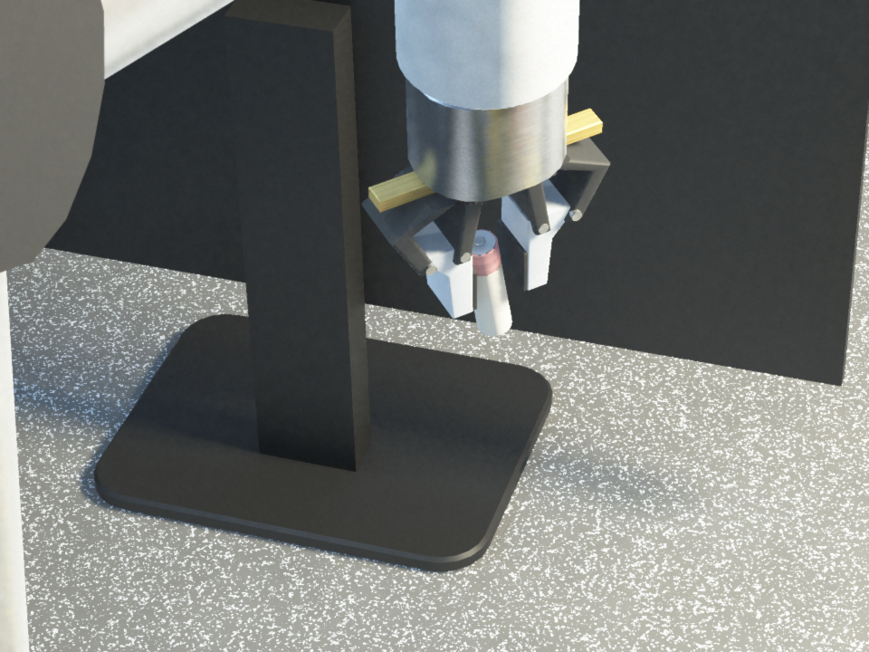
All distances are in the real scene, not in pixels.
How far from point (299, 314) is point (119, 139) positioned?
12.9 cm

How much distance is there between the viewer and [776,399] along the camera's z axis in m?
1.407

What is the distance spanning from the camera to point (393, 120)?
4.070 feet

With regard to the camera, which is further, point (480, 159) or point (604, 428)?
point (604, 428)

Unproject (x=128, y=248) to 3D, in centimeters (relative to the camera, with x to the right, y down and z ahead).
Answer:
(-16.2, -4.1, 134.3)

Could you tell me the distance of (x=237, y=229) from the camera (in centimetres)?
131.2

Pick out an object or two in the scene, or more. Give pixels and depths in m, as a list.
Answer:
- monitor [282, 215]: 1.262 m

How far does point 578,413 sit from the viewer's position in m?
1.402

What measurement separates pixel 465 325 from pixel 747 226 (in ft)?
0.956

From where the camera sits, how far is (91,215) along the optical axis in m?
1.337

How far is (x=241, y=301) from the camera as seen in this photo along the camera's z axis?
1.492m

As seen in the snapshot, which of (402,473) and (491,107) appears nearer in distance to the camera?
(491,107)

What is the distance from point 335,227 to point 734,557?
0.880 ft

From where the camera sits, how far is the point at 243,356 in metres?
1.433

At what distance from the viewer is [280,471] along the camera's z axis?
1352mm

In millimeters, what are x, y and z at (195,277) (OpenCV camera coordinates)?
(-142, -29, 1512)

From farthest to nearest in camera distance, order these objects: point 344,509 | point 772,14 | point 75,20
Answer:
point 344,509 → point 772,14 → point 75,20
